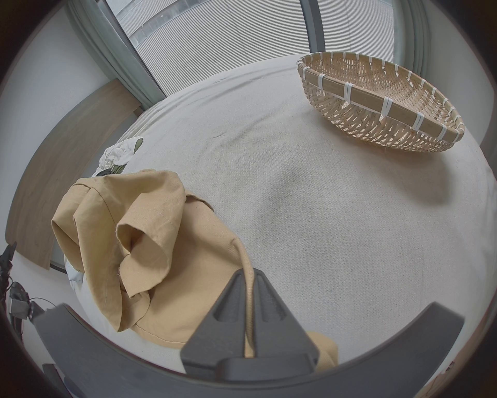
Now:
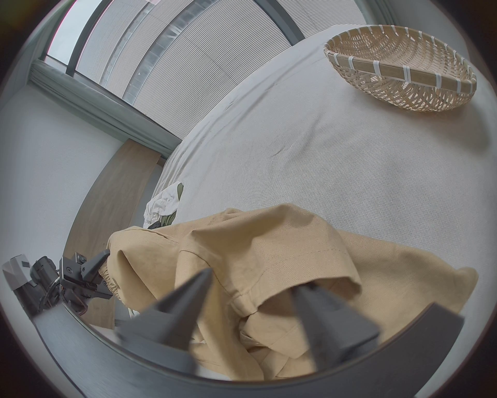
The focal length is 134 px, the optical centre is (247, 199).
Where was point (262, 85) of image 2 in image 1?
[253, 74]
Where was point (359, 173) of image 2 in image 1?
[262, 172]
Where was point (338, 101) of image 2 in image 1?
[292, 109]
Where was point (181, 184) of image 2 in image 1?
[141, 139]
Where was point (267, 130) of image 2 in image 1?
[224, 114]
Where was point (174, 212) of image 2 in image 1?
[125, 164]
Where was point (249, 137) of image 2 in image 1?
[208, 116]
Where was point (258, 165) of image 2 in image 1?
[199, 142]
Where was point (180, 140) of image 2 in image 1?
[164, 97]
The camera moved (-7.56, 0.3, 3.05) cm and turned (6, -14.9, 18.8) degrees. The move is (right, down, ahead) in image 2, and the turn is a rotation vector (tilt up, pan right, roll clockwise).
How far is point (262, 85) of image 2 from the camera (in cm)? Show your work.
Match in image 1: (253, 74)
Lens distortion: too large to triangulate
Depth by eye ≈ 42.6 cm
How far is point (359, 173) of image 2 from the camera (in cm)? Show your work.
Match in image 1: (262, 172)
Lens distortion: too large to triangulate
Depth by eye ≈ 12.0 cm
